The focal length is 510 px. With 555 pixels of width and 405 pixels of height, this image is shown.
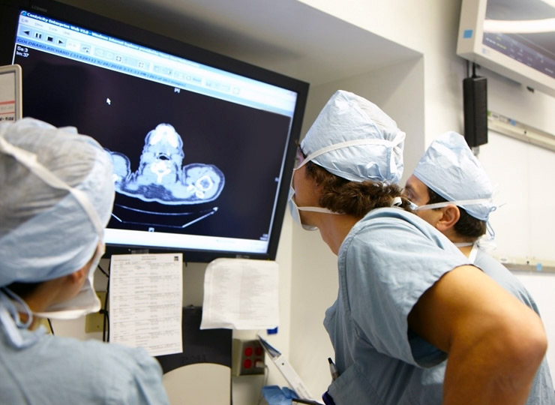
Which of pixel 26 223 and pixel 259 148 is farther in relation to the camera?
pixel 259 148

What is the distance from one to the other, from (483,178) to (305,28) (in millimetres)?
772

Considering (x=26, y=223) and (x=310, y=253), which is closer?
(x=26, y=223)

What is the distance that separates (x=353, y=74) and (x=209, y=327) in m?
1.18

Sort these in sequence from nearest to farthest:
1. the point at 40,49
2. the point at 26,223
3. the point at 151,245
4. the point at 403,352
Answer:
1. the point at 26,223
2. the point at 403,352
3. the point at 40,49
4. the point at 151,245

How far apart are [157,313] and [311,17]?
1.08 meters

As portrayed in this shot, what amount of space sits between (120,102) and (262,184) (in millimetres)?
571

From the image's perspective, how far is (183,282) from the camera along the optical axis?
1865 millimetres

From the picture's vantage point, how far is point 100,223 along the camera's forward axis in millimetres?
775

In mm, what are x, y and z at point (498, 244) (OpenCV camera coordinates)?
(939, 180, 2172)

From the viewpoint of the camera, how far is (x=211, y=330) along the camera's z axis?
1.81 metres

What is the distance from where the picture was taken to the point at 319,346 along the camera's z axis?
205 cm

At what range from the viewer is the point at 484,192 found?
1.64 meters

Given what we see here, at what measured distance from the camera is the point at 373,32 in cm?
177

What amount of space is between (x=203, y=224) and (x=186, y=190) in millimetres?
133

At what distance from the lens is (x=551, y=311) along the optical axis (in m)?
2.36

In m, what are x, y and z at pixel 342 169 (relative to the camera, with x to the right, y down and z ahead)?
(0.15, -0.08, 1.19)

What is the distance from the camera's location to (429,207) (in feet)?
5.39

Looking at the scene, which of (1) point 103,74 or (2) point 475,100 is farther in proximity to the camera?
(2) point 475,100

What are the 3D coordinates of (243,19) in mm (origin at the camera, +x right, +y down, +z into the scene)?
(-112, -604, 1684)

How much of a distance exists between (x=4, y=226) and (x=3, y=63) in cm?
80

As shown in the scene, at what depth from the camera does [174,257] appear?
5.43 feet

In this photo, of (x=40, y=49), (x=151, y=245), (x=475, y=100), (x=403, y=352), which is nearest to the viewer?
(x=403, y=352)
